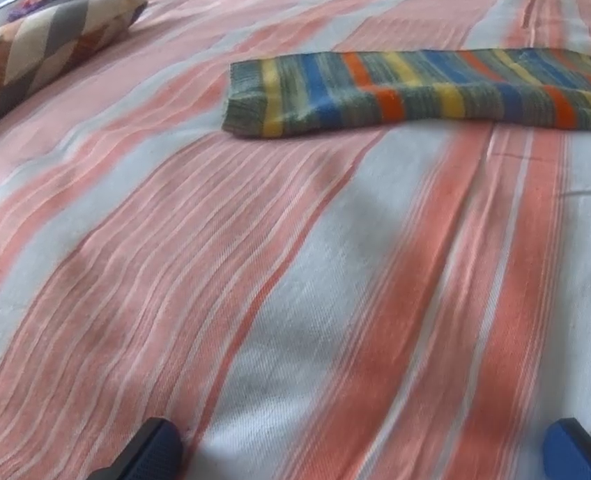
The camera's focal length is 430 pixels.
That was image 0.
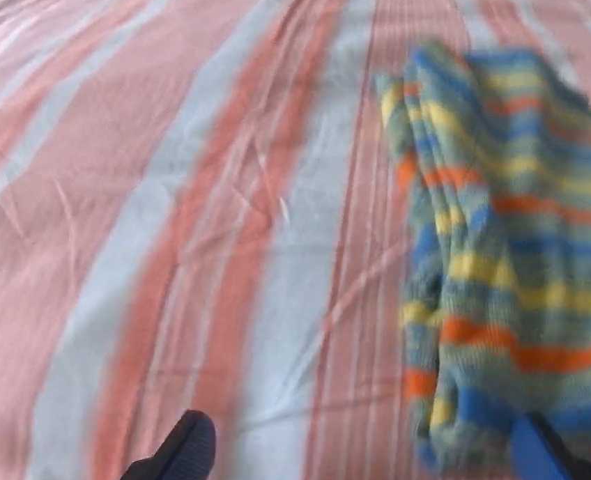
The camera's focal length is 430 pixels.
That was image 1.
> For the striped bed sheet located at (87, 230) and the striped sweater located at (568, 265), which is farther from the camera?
I think the striped bed sheet.
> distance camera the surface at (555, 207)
16.3cm or so.
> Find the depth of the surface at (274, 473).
11.9cm, roughly.
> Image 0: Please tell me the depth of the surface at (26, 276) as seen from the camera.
It's about 14.3cm away.
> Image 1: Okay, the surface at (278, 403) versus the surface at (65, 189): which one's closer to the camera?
Closer: the surface at (278, 403)
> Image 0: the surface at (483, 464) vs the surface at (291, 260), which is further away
The surface at (291, 260).
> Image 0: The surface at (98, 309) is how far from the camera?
12.6cm, roughly.
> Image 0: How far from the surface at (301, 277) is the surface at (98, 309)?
roughly 6.6cm
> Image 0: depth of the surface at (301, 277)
Around 12.2cm.
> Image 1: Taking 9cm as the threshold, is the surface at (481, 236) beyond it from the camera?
yes
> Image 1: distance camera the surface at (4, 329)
Its depth is about 15.3cm.
